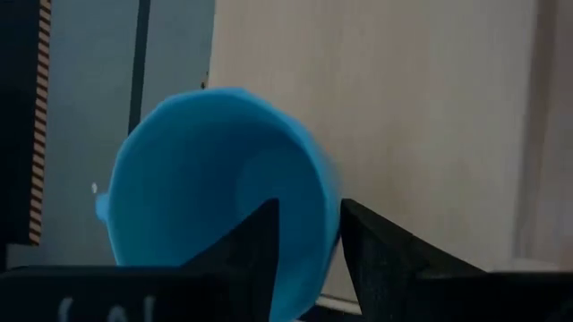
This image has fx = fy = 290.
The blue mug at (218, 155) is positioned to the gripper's left.
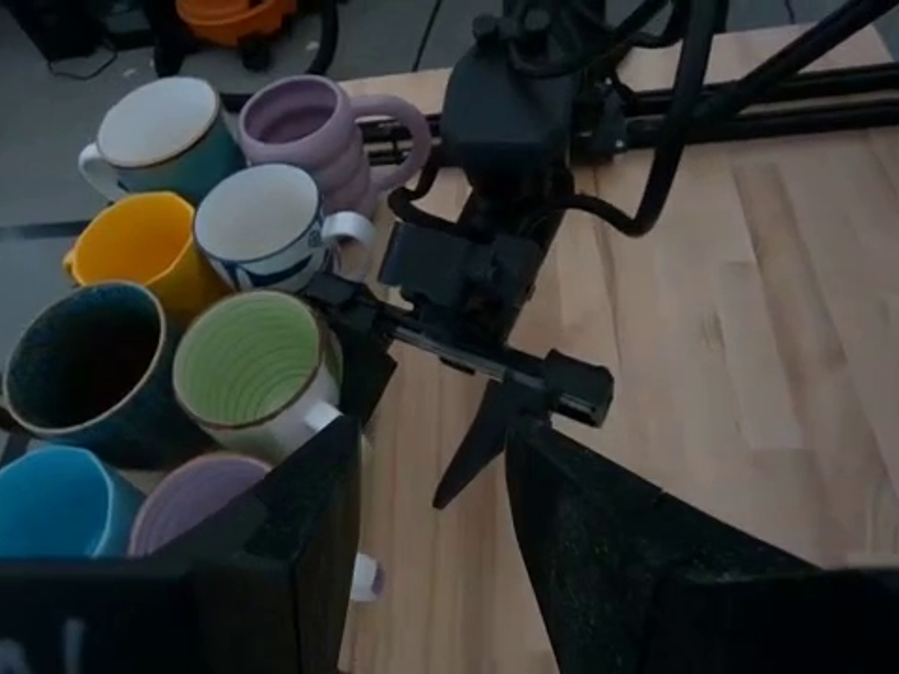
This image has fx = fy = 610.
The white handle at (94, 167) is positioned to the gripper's left.
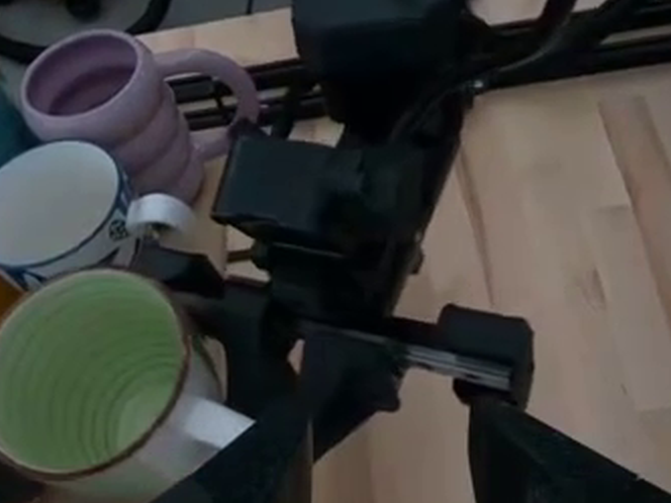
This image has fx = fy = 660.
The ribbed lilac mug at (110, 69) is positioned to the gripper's left.
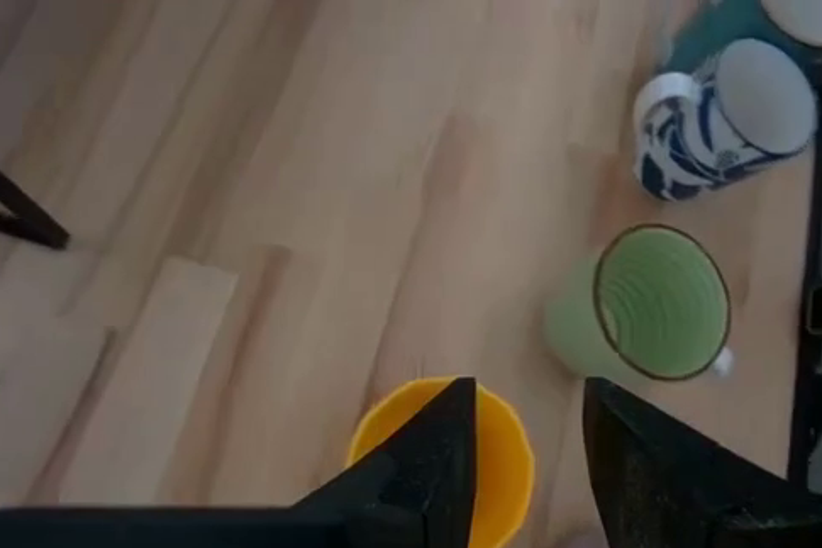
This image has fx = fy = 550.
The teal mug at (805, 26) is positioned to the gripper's right.
